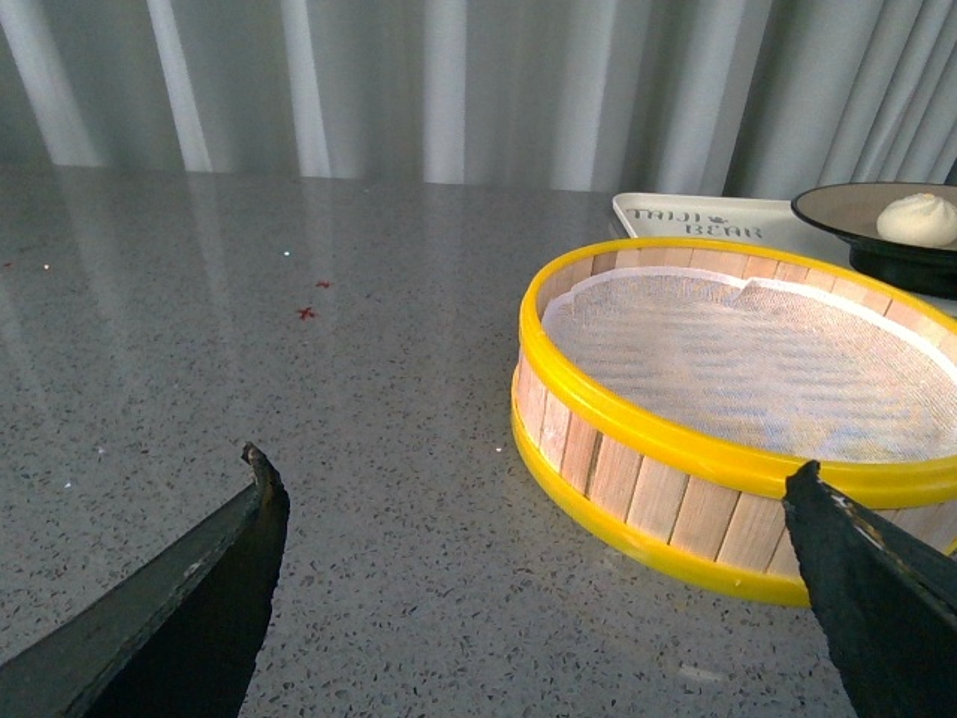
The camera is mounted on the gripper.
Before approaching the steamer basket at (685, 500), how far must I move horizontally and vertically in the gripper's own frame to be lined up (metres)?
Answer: Move the gripper 0.067 metres right and 0.080 metres down.
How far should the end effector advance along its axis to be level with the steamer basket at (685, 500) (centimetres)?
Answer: Around 8.6 centimetres to go.
